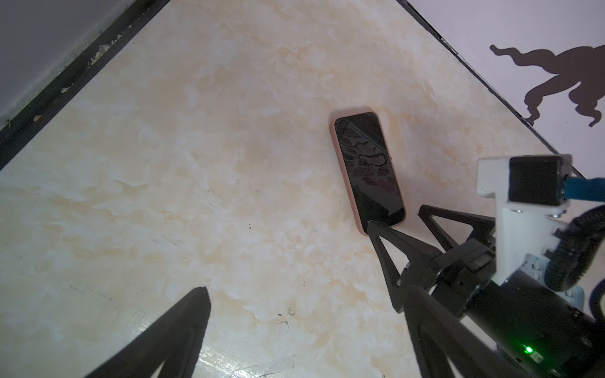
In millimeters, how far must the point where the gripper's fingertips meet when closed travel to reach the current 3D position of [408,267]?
123

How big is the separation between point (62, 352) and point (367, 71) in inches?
17.09

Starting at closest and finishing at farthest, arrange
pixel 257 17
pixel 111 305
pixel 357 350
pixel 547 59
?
pixel 111 305
pixel 357 350
pixel 257 17
pixel 547 59

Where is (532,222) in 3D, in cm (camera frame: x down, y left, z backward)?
(3.1, -18.0, -16.8)

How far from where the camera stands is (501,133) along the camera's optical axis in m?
0.384

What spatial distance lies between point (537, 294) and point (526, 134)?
1.280 feet

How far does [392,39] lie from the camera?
0.337 meters

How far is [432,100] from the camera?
0.344 m

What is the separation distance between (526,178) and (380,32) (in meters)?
0.284

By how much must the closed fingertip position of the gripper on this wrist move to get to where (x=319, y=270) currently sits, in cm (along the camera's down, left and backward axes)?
(4.9, -1.7, -15.6)

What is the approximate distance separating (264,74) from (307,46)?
0.075m

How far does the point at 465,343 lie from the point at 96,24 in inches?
15.06

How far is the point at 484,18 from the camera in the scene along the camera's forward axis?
1.153 ft

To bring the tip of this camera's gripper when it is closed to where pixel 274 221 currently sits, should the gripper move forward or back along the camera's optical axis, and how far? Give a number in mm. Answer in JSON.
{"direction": "forward", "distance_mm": 149}

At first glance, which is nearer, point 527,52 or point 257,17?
point 257,17

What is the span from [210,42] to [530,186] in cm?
33.0

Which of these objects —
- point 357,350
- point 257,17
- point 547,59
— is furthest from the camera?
point 547,59

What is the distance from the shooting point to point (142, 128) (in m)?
0.217

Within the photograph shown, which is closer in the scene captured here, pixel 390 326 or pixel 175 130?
pixel 175 130

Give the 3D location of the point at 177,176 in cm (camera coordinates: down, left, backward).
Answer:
(-0.5, 13.3, -22.1)

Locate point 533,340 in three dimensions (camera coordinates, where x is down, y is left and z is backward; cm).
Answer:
(10.4, -15.9, -14.7)

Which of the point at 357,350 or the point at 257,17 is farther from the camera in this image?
the point at 257,17

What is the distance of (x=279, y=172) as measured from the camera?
0.832 feet

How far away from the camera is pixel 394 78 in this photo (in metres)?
0.327

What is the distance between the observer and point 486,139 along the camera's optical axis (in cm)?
37.0

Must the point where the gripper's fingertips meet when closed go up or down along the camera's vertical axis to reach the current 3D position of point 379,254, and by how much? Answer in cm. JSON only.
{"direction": "down", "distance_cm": 2.1}

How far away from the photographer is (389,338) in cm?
26.6
